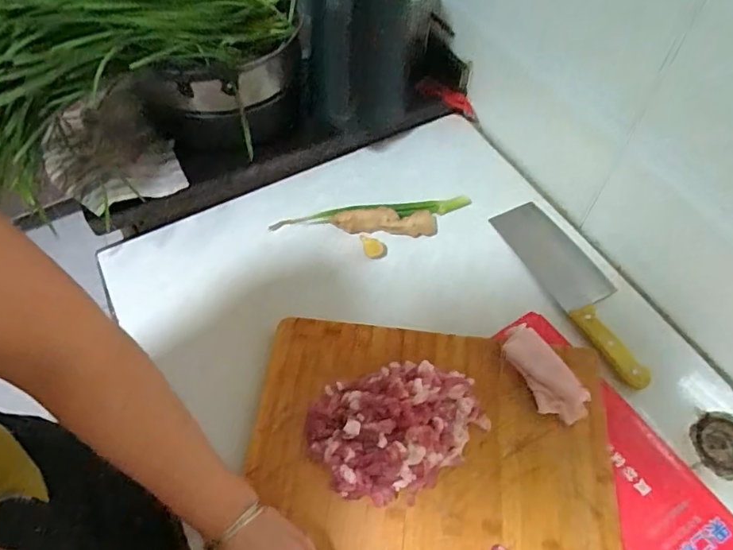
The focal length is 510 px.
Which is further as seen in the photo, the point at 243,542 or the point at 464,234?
the point at 464,234

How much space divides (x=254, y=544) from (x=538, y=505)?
0.891ft

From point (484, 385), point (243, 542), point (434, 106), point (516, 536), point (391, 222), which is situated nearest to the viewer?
point (243, 542)

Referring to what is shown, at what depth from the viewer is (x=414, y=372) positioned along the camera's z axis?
53.8 cm

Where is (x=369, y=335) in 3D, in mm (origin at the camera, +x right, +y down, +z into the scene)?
(4, 71, 601)

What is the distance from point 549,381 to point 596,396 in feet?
0.161

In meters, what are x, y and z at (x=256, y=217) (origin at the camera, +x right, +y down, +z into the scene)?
(-0.158, -0.083, 0.735)

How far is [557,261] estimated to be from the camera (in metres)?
0.679

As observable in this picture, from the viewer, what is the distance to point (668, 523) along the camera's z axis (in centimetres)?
50.5

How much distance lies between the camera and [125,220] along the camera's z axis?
0.722 metres

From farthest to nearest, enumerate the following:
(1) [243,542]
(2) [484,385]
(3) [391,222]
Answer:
1. (3) [391,222]
2. (2) [484,385]
3. (1) [243,542]

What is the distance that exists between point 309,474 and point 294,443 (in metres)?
0.036

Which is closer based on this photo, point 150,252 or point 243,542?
point 243,542

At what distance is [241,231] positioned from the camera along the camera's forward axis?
73.2cm

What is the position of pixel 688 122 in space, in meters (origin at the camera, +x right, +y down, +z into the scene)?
(0.388, -0.184, 0.611)

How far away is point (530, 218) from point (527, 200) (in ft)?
0.153

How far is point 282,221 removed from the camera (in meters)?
0.726

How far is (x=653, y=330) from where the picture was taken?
24.53 inches

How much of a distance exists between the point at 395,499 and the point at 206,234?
1.458 ft

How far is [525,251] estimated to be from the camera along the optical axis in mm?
692

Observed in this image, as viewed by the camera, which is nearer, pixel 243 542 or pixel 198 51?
pixel 243 542

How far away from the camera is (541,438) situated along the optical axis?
530 millimetres

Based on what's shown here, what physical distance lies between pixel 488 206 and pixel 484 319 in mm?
165
